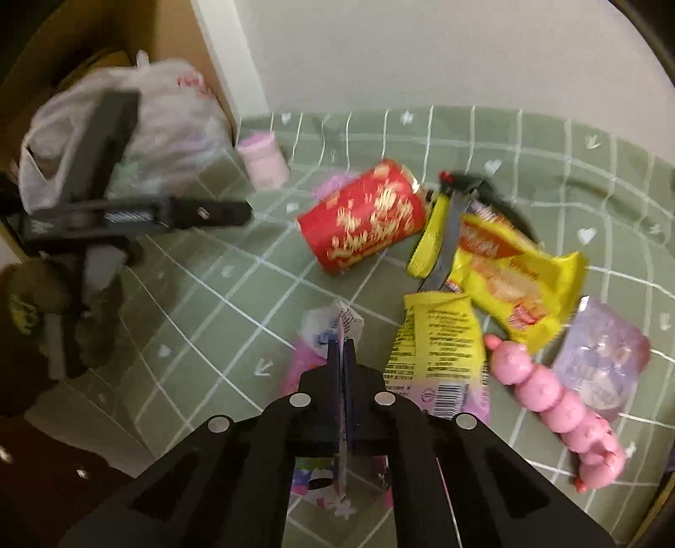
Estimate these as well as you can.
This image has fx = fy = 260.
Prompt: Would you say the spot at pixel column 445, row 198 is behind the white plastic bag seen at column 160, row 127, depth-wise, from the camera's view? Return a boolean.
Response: False

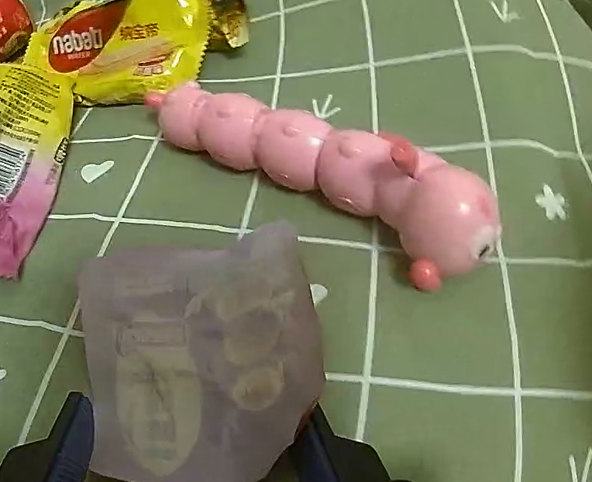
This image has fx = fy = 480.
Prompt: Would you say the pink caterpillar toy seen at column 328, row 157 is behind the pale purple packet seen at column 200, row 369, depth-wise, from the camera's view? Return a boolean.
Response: True

